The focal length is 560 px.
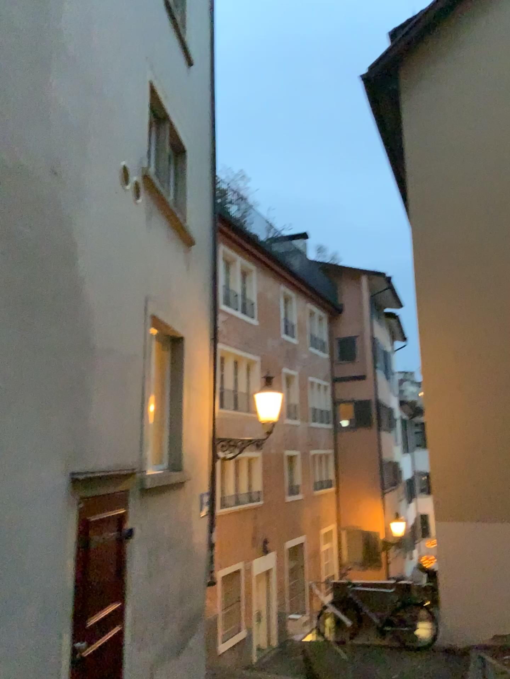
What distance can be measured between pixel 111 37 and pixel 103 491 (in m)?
3.75

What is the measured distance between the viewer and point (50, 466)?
144 inches

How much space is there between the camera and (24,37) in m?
3.35

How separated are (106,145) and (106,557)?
3308 mm

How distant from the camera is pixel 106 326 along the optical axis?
15.1ft

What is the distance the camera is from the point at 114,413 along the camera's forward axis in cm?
470

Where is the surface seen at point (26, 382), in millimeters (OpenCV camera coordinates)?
(-1373, 301, 3414)

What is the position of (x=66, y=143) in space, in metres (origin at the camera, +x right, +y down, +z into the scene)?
(-1.33, -1.34, 4.00)

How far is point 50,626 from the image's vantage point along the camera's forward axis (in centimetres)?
361

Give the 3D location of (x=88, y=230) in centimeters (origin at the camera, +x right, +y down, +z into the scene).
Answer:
(-127, -78, 433)

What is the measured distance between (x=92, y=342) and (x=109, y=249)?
830 mm

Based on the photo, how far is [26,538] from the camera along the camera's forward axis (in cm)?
332

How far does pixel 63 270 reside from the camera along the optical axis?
3.94m

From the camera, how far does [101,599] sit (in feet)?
13.4

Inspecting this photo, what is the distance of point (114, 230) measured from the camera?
191 inches
